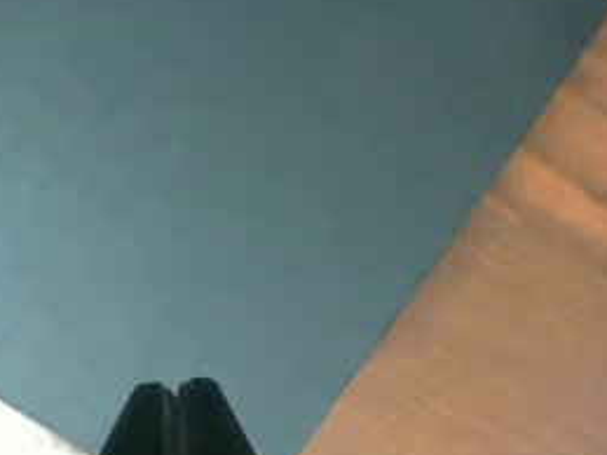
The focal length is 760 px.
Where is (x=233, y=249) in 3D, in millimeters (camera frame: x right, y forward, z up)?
(-20, 209, -6)

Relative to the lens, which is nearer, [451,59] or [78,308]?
[451,59]

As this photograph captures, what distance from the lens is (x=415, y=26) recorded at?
0.624 ft

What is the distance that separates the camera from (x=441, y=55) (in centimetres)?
19.3

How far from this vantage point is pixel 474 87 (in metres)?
0.195

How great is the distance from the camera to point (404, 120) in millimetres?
198

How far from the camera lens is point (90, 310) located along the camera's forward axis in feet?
0.706

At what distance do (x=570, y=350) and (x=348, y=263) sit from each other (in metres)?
0.142

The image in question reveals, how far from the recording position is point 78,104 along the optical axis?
7.72 inches

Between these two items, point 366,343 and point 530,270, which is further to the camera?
point 530,270

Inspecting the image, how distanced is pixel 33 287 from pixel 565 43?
0.506ft

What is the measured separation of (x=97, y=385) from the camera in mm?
223

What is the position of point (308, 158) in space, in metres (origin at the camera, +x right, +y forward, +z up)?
(0.000, 0.201, 0.018)

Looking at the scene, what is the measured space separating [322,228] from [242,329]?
3.7 cm

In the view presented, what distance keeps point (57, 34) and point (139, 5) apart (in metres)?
0.024

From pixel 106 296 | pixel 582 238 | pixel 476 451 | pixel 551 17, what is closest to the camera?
pixel 551 17

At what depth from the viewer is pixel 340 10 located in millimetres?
189

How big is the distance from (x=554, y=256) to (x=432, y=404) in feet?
0.250

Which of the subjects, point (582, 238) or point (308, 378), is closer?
point (308, 378)

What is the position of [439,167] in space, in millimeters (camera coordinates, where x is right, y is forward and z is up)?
(33, 201, 16)

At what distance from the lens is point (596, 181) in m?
0.292

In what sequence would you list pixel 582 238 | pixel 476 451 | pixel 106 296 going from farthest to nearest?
pixel 476 451, pixel 582 238, pixel 106 296

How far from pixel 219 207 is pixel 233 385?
0.172 ft
